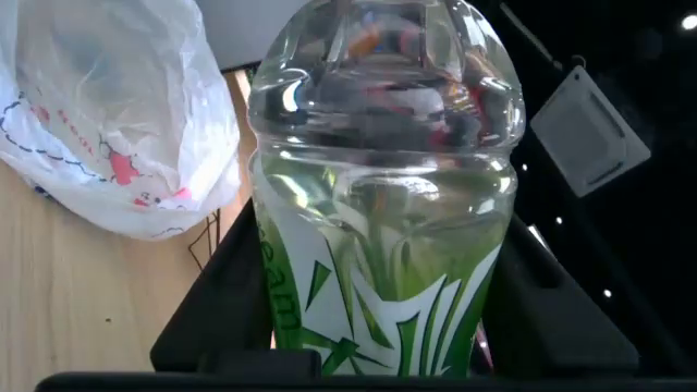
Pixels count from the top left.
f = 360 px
[request] Compute the norm of the vector from the surface at 208,89 to the surface at 104,325. Roughly is fine.
[reply] 31 centimetres or so.
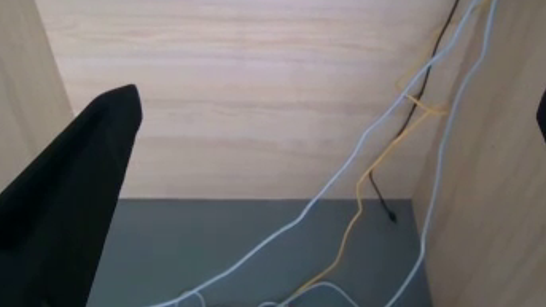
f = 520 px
[request] Compute the norm of the vector from the surface at 470,239 to the surface at 131,248. Roughly is fine.
[reply] 73 centimetres or so.
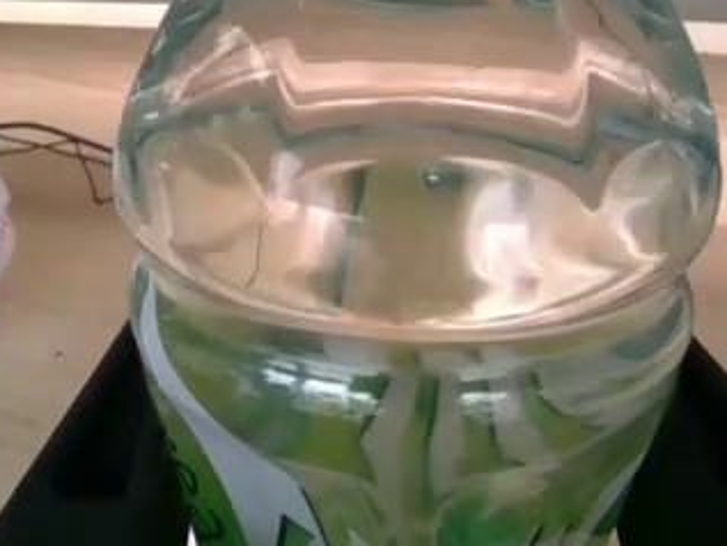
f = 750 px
[request] Compute the norm of the vector from the surface at 26,219 to the surface at 21,10. Roughly is fine.
[reply] 18 centimetres or so.
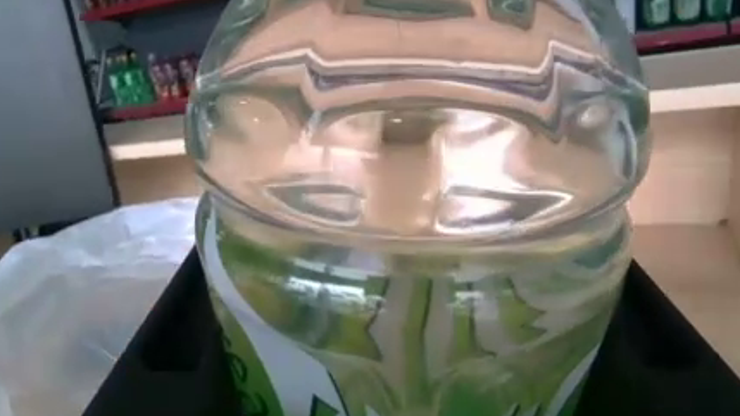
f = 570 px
[request] Compute the norm of the vector from the surface at 2,409 to the surface at 37,278. Roughly is fine.
[reply] 11 centimetres or so.
